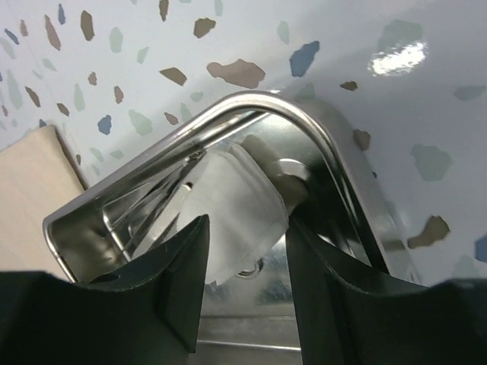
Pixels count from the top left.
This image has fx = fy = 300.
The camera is twelve centimetres above the tabletop.
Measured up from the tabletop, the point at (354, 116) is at zero centimetres.
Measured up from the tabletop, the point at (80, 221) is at two centimetres.
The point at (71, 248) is three centimetres above the tabletop.
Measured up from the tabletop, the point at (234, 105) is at four centimetres.
